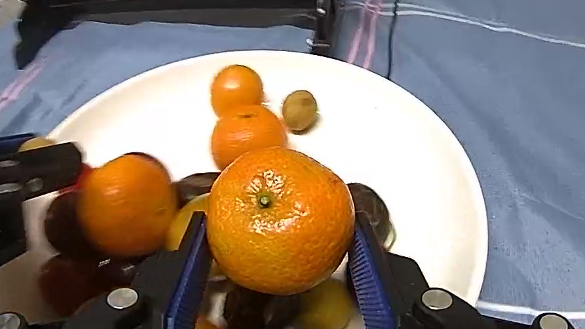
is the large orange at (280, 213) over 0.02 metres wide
Yes.
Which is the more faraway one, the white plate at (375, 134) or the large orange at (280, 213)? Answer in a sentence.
Of the white plate at (375, 134) and the large orange at (280, 213), the more remote from the camera is the white plate.
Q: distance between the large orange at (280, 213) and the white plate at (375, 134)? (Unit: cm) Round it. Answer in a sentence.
The 3D distance between the large orange at (280, 213) and the white plate at (375, 134) comes to 15 centimetres.
